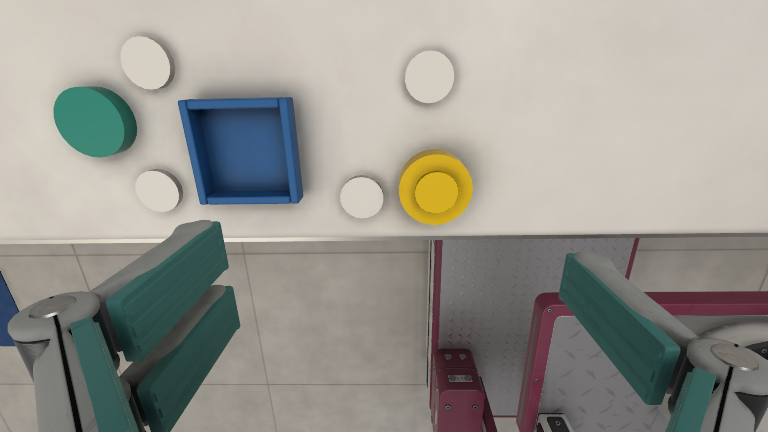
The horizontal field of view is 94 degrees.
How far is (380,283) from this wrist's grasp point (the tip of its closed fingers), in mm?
1169

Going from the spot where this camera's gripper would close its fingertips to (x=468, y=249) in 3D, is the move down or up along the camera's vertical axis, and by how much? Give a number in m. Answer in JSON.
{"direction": "down", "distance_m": 0.068}

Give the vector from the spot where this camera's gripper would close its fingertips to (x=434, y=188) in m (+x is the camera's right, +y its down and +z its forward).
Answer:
(0.043, -0.047, 0.202)

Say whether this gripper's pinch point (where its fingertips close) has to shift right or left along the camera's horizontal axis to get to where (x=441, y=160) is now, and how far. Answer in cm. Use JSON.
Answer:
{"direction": "right", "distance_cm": 4.9}

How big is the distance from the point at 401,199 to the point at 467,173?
6.6 centimetres

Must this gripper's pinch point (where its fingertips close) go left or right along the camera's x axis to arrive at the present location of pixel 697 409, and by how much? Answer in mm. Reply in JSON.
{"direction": "right", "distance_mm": 55}

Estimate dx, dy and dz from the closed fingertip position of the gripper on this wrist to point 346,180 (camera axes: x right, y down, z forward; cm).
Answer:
(-4.2, -5.8, 23.4)

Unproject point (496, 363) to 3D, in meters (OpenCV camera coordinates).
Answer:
(0.344, 0.451, 1.096)

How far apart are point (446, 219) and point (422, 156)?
67mm

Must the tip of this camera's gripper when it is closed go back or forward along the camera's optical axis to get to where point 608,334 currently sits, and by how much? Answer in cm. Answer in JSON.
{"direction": "back", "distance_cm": 2.8}

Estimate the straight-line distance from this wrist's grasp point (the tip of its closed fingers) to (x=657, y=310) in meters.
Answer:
0.077

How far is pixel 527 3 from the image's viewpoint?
12.00 inches

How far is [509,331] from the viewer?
1052mm

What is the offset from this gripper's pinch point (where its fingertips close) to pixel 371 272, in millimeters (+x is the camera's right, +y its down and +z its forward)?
(-48, 178, 1133)

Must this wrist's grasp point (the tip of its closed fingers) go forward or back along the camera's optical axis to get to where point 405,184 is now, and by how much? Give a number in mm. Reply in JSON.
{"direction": "forward", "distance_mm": 209}

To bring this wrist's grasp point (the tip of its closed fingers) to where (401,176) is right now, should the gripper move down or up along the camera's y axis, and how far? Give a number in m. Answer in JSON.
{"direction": "up", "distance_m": 0.059}

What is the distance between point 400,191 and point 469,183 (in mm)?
65

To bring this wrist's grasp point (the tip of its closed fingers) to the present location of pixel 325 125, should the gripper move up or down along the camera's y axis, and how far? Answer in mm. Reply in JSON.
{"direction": "up", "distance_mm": 109}

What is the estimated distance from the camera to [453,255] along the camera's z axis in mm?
965

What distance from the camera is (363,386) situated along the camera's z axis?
1.459m
